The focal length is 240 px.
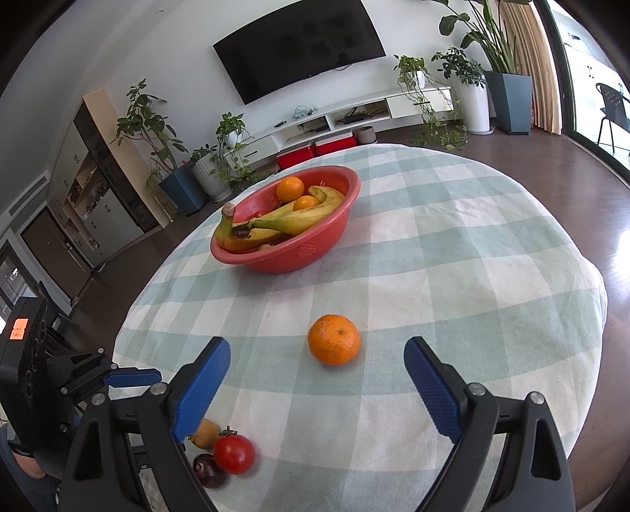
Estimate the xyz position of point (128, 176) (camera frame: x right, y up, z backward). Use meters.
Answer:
(-2.359, 1.226, -2.171)

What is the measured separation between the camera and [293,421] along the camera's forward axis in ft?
0.494

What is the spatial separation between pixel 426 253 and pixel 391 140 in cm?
190.3

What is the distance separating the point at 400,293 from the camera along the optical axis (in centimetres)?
19.2

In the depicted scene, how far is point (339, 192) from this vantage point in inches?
11.35

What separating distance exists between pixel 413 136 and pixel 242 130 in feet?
5.006

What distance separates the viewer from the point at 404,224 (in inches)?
9.87

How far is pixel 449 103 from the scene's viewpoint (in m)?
1.267

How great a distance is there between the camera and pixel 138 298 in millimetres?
390

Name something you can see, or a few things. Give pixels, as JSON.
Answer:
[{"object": "tall wood-and-glass cabinet", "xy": [98, 173]}, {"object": "dark brown wooden floor", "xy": [543, 157]}, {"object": "black flat-screen television", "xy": [301, 47]}, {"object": "white wall", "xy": [169, 59]}]

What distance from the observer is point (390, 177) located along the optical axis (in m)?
0.337

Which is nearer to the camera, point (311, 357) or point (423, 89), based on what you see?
point (311, 357)

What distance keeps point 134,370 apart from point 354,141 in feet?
7.049

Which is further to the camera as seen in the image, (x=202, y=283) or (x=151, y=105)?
(x=151, y=105)

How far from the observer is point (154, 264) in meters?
1.975

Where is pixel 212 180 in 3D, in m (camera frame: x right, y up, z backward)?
(-1.019, 0.926, -2.114)

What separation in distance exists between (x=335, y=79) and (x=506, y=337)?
7.448 feet

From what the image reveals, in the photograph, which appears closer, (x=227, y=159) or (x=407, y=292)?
(x=407, y=292)
